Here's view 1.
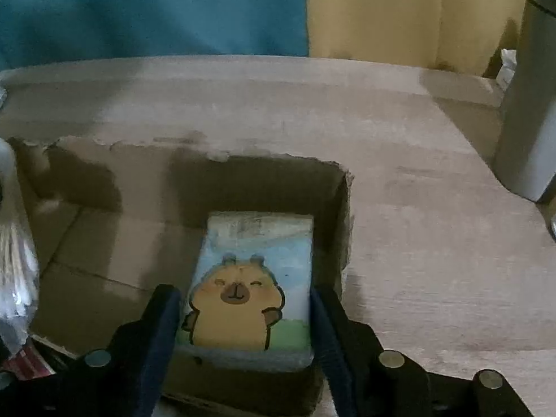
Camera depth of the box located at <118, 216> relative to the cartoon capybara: farther.
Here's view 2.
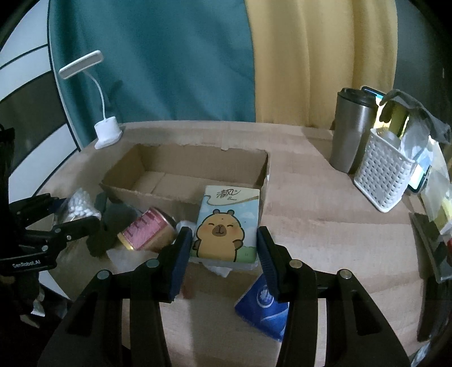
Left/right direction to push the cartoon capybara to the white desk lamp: left.
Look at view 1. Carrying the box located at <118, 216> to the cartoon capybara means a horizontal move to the right in the frame.
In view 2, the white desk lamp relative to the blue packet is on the left.
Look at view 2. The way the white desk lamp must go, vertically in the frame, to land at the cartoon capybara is down.
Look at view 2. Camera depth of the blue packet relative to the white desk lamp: closer.
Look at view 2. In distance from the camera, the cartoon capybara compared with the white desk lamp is closer.
